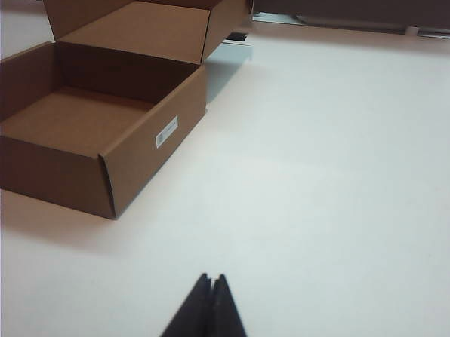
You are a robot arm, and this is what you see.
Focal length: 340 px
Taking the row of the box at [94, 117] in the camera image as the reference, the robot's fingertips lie below it.
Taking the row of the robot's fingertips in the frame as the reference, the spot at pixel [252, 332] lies below it.
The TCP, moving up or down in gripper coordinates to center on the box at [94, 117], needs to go 80 mm down.
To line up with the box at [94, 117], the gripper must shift left.
